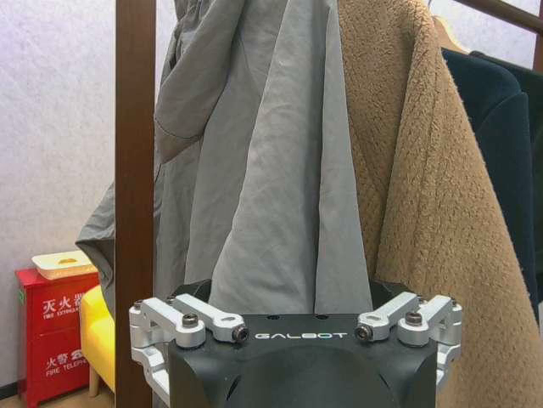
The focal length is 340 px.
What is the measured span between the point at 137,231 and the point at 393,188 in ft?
0.81

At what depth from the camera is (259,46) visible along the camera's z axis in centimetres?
22.6

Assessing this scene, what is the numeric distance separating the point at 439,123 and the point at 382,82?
0.04m

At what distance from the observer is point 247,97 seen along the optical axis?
0.766 ft

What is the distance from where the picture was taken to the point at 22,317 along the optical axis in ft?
4.74

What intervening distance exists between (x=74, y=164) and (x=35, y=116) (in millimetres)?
257

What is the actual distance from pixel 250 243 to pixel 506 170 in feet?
0.72

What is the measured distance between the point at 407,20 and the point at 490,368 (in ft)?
0.68

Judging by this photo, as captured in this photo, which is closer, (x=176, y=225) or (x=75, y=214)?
(x=176, y=225)

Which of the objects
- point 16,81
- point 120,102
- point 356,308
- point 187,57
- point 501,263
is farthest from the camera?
point 16,81

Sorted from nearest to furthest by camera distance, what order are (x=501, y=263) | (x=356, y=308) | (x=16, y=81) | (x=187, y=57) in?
(x=356, y=308) < (x=501, y=263) < (x=187, y=57) < (x=16, y=81)

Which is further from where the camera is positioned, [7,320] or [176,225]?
[7,320]

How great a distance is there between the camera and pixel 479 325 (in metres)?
0.18

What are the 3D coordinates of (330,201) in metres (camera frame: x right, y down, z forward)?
(0.025, -0.003, 0.148)

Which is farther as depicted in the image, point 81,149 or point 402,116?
point 81,149

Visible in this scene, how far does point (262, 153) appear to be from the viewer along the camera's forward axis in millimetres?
156

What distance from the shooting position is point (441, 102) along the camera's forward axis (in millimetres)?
196

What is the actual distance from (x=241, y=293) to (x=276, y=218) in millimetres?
36

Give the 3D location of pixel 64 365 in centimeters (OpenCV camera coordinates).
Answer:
(-96.0, 72.3, 151.9)

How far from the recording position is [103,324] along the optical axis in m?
1.45

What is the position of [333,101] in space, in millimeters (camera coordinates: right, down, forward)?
(28, -49, 154)

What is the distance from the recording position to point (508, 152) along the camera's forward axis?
0.25 metres

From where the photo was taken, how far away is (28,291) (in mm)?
1390
